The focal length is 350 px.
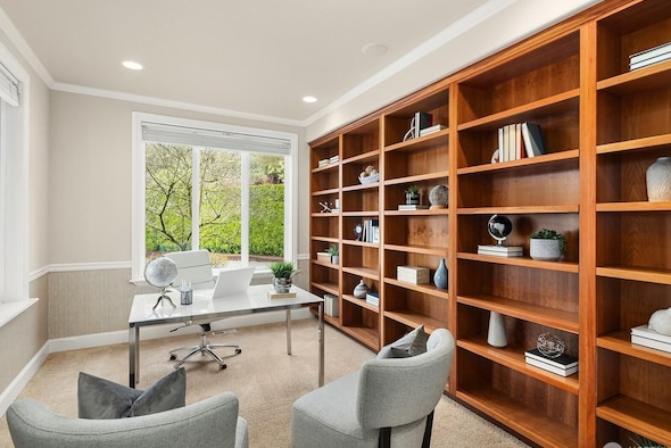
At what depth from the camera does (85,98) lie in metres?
3.65

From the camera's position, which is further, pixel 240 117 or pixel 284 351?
pixel 240 117

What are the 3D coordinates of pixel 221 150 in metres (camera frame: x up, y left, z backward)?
(0.91, 1.41, -4.42)

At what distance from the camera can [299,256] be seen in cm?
483

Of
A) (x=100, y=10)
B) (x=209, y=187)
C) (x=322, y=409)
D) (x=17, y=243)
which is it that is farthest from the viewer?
(x=209, y=187)

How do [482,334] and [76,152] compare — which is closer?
[482,334]

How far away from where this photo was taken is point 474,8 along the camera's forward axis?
2.24 meters

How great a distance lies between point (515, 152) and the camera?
223cm

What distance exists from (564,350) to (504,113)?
150cm

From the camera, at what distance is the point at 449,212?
2584 mm

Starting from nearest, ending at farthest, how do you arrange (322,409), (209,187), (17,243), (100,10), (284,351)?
(322,409) → (100,10) → (17,243) → (284,351) → (209,187)

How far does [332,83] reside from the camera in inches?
138

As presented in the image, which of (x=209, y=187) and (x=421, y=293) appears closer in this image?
(x=421, y=293)

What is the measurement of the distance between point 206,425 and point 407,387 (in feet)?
2.66

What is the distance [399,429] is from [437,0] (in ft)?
7.79

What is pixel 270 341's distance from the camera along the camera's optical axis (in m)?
3.83

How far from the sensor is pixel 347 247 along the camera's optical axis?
13.7 ft

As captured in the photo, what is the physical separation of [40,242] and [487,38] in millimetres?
3995

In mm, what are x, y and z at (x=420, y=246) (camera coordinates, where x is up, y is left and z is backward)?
(-210, -801, -3321)

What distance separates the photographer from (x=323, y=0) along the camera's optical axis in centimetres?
218

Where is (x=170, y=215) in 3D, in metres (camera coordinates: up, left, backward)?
(0.10, 1.91, -4.13)

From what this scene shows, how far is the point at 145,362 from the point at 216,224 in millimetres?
1696

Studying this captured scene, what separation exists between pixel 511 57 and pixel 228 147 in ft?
10.8
